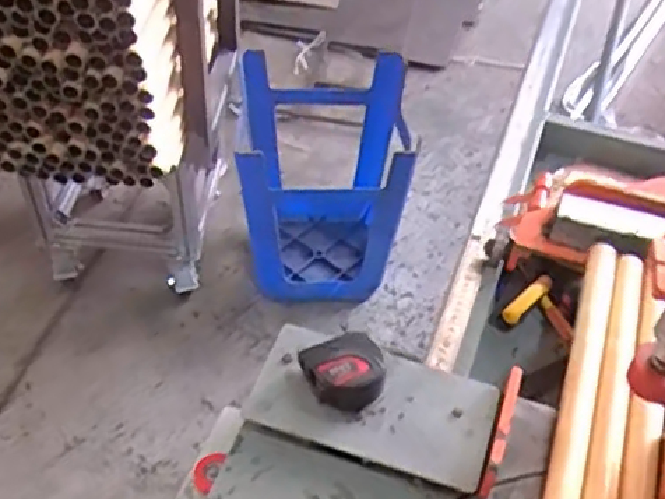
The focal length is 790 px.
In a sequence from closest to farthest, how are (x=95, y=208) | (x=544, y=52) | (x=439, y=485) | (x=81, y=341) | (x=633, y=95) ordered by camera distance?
1. (x=439, y=485)
2. (x=544, y=52)
3. (x=81, y=341)
4. (x=95, y=208)
5. (x=633, y=95)

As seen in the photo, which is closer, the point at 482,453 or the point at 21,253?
the point at 482,453

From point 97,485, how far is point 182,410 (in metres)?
0.200

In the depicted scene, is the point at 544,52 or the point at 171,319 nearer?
the point at 544,52

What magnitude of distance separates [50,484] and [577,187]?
0.996 metres

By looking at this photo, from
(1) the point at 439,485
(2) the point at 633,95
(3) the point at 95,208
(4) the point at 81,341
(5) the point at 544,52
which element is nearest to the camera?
(1) the point at 439,485

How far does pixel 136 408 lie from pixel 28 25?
0.711 meters

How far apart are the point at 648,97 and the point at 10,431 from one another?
5.766ft

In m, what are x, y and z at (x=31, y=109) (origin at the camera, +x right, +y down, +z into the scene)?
(-0.438, -0.203, 1.155)

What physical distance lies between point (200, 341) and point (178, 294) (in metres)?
0.124

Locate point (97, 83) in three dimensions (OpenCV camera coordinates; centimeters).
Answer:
(-32.4, -22.9, 109.5)

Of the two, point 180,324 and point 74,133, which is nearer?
point 74,133

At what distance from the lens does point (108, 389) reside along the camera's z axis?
1.462 metres

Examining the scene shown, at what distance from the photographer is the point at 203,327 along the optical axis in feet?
5.159

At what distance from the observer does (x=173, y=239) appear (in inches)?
61.23

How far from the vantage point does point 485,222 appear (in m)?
0.925

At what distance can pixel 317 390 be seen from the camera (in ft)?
2.141

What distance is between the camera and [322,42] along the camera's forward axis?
2232mm

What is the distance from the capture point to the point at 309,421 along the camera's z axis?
654 millimetres

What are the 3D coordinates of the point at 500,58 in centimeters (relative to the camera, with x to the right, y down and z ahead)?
(48.2, -54.7, 226.9)

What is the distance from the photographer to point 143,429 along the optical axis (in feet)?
4.666

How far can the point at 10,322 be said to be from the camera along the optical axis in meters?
1.486

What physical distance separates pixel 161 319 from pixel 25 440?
1.105 feet
